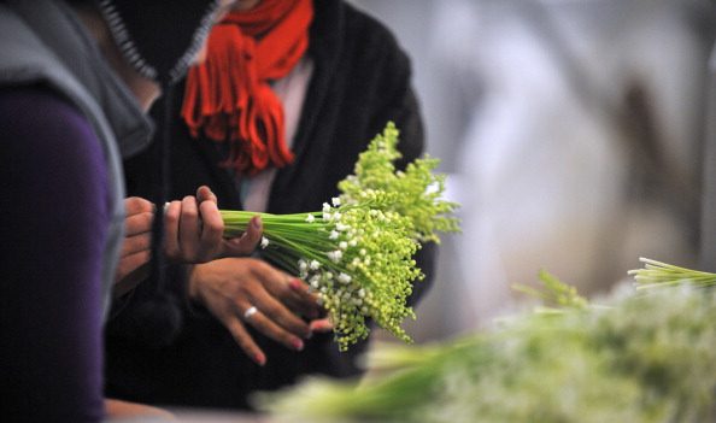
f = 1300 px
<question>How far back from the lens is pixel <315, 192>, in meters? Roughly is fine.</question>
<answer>Roughly 1.73 meters.</answer>
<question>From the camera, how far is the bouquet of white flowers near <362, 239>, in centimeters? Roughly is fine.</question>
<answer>Around 136 centimeters.</answer>
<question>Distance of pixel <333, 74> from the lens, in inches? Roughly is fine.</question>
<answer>It's roughly 69 inches from the lens.</answer>
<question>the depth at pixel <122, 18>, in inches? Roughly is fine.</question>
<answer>Depth: 47 inches.</answer>
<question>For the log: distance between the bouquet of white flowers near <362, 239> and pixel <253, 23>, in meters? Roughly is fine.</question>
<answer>approx 0.51 meters</answer>
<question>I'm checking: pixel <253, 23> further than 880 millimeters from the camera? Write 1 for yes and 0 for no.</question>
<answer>1</answer>
